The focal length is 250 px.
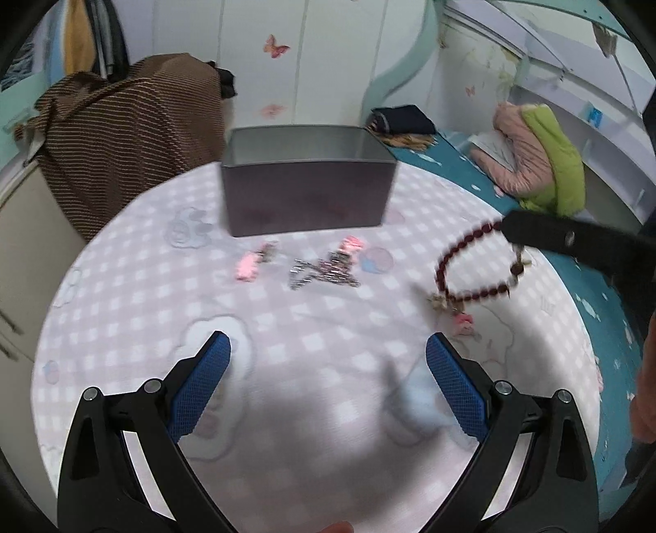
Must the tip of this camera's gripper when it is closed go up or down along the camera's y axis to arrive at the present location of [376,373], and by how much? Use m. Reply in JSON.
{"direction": "down", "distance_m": 0.032}

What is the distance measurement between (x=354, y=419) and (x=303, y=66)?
1.37m

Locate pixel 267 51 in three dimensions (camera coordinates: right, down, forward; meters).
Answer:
(-0.293, -1.024, 0.861)

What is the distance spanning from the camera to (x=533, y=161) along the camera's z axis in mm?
820

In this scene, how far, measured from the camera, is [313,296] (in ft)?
0.58

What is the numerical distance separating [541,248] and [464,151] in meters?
1.50

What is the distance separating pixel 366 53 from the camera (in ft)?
3.15

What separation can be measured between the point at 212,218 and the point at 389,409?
0.718 feet

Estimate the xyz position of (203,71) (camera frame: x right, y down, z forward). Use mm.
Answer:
(-414, -639, 575)

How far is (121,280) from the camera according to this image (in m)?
0.16

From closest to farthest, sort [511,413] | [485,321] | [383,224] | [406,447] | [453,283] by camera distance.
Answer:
[511,413] → [406,447] → [485,321] → [453,283] → [383,224]

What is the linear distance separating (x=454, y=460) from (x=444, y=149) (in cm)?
149.0

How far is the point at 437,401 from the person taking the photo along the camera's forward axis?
130 millimetres

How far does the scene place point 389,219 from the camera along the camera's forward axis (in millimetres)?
247

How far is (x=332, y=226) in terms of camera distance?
0.738 feet

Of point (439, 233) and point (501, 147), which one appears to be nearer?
point (439, 233)

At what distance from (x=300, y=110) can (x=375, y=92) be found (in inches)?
16.68

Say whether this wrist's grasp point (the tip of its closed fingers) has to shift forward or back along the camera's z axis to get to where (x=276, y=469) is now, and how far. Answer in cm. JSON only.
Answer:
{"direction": "back", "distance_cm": 3.3}

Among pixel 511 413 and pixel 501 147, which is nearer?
pixel 511 413

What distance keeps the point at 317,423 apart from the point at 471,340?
4.92 inches

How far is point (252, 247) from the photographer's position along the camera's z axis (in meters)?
0.20

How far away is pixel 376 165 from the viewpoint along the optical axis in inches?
7.31

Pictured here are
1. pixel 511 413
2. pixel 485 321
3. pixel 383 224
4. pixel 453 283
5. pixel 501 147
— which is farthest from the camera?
pixel 501 147

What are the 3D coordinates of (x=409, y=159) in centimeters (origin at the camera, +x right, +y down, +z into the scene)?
(37.0, -47.7, 104.3)

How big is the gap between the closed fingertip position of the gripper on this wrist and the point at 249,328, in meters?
0.06

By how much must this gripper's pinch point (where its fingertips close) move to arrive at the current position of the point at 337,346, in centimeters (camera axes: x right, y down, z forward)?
(0.6, 1.7, 2.2)

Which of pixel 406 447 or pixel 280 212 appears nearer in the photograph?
pixel 406 447
